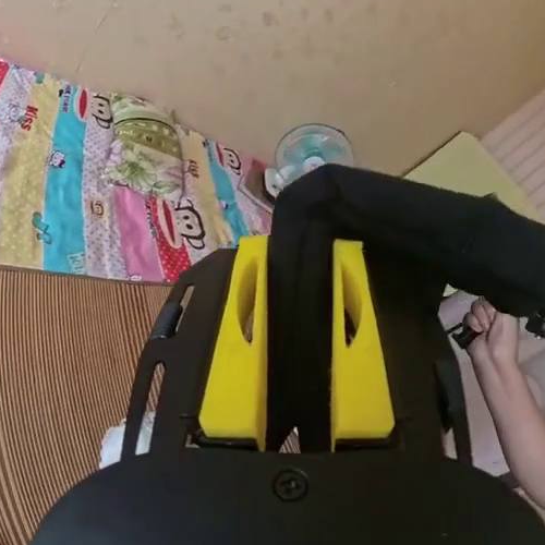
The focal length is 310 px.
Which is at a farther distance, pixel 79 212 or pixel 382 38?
pixel 382 38

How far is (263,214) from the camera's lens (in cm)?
139.0

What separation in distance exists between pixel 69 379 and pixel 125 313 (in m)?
0.215

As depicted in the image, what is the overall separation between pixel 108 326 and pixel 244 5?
1.143 meters

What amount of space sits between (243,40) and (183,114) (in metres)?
0.413

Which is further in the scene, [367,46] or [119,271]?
[367,46]

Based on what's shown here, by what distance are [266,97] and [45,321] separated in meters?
1.224

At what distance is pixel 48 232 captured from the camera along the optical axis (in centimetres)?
64.2

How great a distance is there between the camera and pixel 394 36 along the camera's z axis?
1.071m

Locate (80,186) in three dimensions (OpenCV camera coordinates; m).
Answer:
(-0.555, -0.230, 0.765)

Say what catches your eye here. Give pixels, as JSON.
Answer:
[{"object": "black pants", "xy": [432, 235]}]

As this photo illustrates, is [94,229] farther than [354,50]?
No

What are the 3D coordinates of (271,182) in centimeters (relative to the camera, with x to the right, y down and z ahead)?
(-0.8, -45.6, 152.2)

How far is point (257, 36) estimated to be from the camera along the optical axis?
38.94 inches

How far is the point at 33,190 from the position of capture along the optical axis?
0.647m

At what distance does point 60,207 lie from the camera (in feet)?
2.274

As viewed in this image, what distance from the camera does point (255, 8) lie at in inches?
34.61

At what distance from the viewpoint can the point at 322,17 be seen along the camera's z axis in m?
0.964
